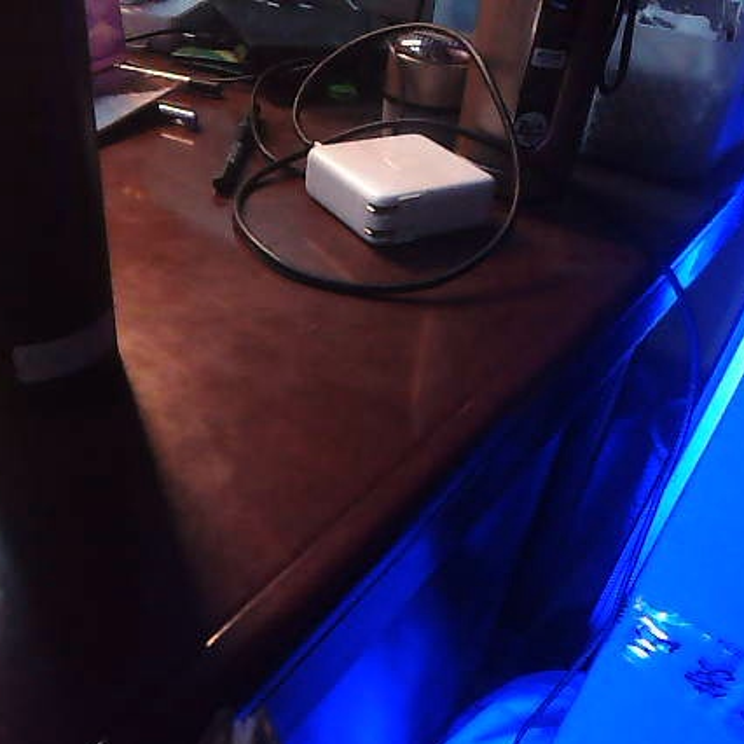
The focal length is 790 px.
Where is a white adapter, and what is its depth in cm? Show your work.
Location: (399, 187)
Opposite edges: (316, 199), (491, 177)
Size in pixels = sqrt((491 - 316)^2 + (199 - 177)^2) = 176 px
True size: about 9.6 cm
Distance from the camera = focal length * true size / size in pixels = 790 * 9.6 / 176 = 43.1 cm
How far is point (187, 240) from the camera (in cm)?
40.8
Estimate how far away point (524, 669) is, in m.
1.076
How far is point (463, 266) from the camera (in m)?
0.395
